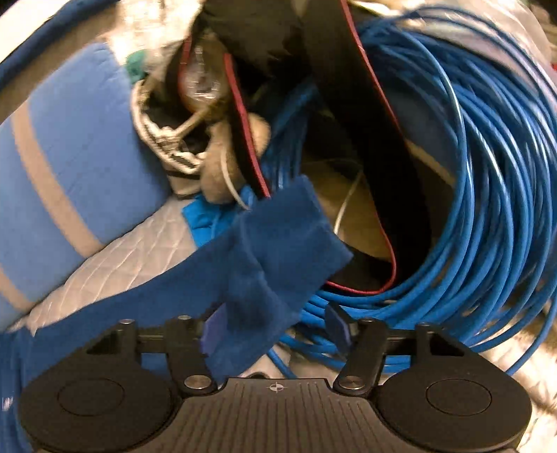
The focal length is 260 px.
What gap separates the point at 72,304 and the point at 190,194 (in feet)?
0.794

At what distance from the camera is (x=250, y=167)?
21.2 cm

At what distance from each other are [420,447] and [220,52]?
1.161ft

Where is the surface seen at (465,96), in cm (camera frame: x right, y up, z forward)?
(12.3, 8.9, 12.5)

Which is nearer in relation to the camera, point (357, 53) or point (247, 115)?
point (357, 53)

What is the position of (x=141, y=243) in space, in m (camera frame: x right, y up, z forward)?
(-0.195, -0.021, 0.338)

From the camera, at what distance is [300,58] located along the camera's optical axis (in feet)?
0.678

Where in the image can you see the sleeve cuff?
[282,244]

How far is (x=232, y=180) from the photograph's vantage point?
259mm

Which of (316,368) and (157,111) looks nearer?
(316,368)

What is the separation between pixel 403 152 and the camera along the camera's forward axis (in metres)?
0.161

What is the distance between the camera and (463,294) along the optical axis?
4.95 inches

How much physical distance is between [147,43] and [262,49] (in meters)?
0.226

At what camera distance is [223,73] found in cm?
27.0

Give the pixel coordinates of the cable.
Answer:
[489, 194]

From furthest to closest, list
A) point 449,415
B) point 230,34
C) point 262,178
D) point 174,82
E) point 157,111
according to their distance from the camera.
1. point 157,111
2. point 174,82
3. point 230,34
4. point 262,178
5. point 449,415

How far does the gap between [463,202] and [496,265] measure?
44 mm

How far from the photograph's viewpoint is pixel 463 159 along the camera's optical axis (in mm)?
118

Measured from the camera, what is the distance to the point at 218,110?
299mm
